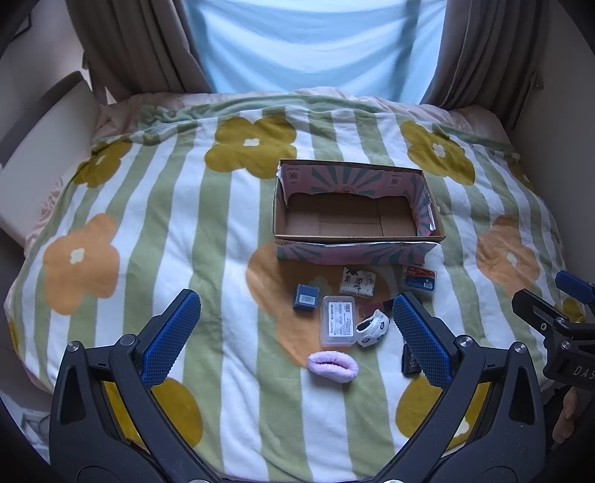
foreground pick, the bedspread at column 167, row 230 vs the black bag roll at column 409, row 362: black bag roll
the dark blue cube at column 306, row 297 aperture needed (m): 0.043
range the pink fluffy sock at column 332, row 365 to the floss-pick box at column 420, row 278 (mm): 248
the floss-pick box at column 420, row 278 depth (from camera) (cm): 41.5
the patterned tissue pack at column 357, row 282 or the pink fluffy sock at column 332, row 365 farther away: patterned tissue pack
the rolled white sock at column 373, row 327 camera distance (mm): 354
